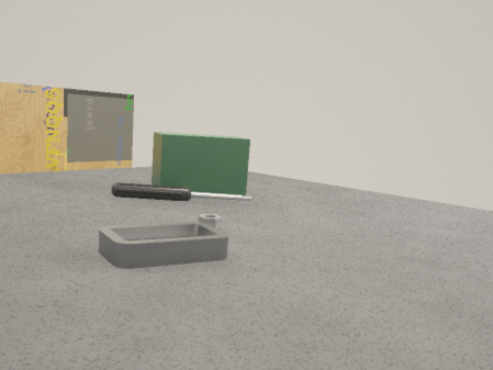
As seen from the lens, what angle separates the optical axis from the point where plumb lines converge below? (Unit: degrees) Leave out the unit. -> 82
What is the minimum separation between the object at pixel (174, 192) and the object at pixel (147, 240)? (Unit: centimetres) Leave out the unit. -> 15.3
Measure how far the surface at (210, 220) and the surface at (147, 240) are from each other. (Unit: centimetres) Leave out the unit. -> 11.2
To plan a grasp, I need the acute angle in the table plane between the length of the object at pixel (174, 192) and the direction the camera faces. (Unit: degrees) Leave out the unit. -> 85
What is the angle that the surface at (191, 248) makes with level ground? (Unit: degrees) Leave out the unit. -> 90
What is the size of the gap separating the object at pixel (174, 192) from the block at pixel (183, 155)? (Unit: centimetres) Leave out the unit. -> 0.9
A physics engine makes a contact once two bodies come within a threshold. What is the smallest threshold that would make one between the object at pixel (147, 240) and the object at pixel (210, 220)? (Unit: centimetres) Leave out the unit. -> 4.6
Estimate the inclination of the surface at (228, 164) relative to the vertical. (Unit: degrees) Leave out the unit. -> 0
